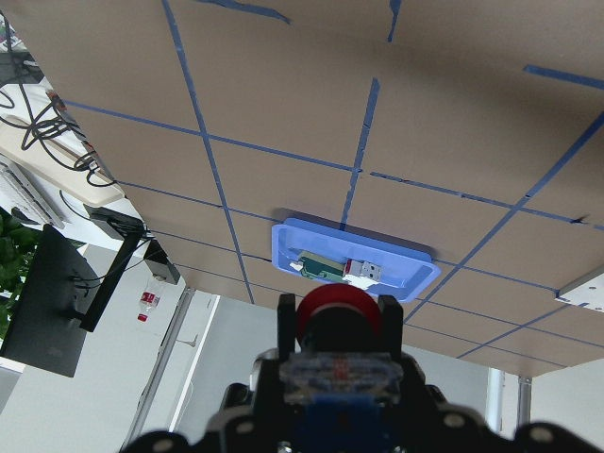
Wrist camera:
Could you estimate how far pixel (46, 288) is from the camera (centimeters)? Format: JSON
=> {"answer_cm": 108.2}
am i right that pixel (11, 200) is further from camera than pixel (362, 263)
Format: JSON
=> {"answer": true}
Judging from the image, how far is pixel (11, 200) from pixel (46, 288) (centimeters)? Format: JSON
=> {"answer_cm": 40.8}
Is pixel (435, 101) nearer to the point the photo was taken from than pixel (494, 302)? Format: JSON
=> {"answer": true}
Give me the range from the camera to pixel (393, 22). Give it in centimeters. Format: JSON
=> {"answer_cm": 42.0}
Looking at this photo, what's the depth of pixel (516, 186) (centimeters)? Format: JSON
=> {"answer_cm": 59.2}
